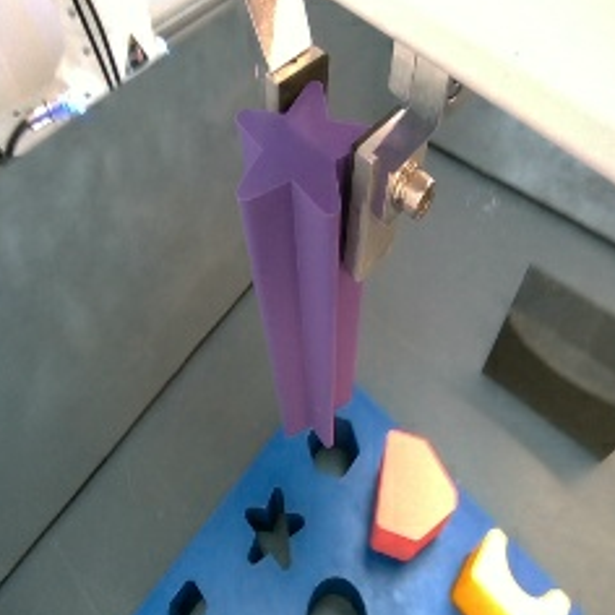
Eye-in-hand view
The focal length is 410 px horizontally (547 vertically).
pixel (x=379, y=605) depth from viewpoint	29 centimeters
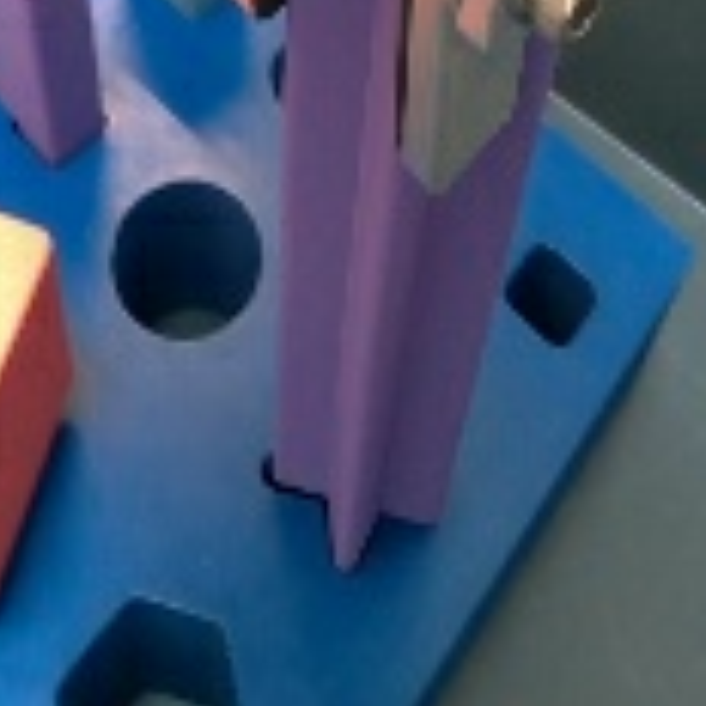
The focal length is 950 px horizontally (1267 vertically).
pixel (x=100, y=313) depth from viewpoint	26 centimeters
